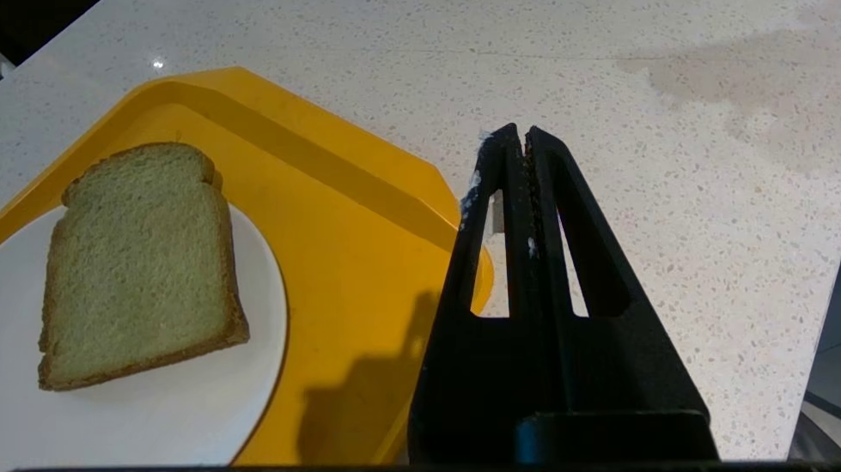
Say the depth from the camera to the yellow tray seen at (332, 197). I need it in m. 0.377m
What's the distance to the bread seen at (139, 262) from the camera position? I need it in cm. 32.8cm
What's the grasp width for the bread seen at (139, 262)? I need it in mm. 112mm
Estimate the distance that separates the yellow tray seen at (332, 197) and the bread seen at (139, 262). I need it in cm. 12.1cm
